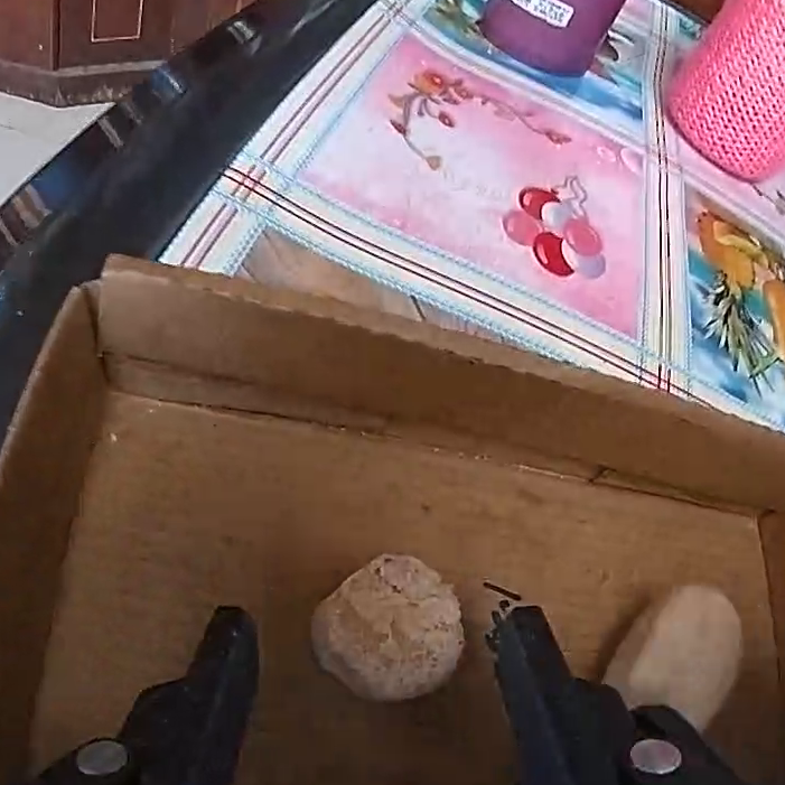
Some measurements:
- Toward which side of the frame must the round beige fruit seen at (x=390, y=626) be moved to get to the pale oblong fruit seen at (x=681, y=654)? Select left or right.
[1] left [2] right
- 2
- Locate the pale oblong fruit seen at (x=681, y=654) first; is the shallow cardboard box seen at (x=440, y=408) on its left or right side in the image?
[1] left [2] right
- 1
- In the image, to move the shallow cardboard box seen at (x=440, y=408) to the pale oblong fruit seen at (x=681, y=654), is the direction down or up?
[1] up [2] down
- 2
- To drag the shallow cardboard box seen at (x=440, y=408) across to the round beige fruit seen at (x=390, y=626), does it go up or down in the image?
[1] down [2] up
- 1
